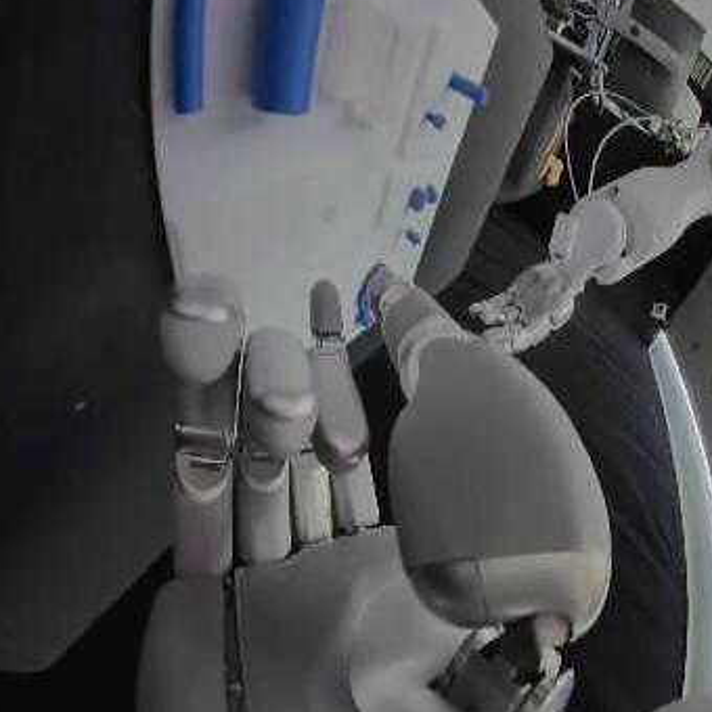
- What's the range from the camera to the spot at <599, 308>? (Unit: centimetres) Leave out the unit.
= 196.6
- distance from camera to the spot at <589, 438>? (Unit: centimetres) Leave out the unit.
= 104.6
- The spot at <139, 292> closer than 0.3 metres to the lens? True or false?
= true
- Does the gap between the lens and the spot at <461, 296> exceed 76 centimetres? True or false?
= true
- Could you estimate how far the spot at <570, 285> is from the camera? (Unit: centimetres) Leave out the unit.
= 32.8
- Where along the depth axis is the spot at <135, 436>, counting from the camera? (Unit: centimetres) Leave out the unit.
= 18.5
